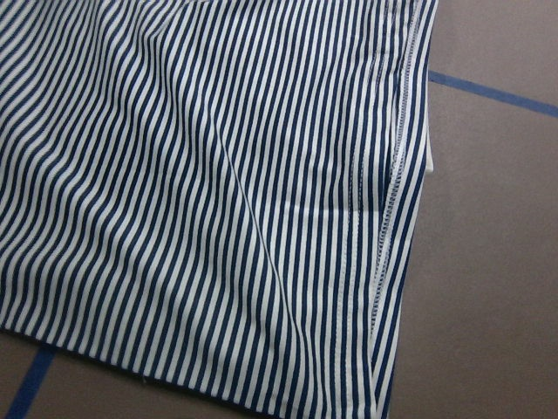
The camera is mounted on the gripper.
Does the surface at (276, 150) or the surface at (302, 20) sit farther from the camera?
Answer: the surface at (302, 20)
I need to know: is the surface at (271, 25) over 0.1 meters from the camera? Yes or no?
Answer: yes
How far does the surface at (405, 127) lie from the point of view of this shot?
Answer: approximately 0.269 meters
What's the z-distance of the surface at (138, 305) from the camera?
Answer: approximately 0.226 meters
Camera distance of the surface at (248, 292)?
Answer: approximately 0.229 meters
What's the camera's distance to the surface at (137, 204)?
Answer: approximately 0.249 meters
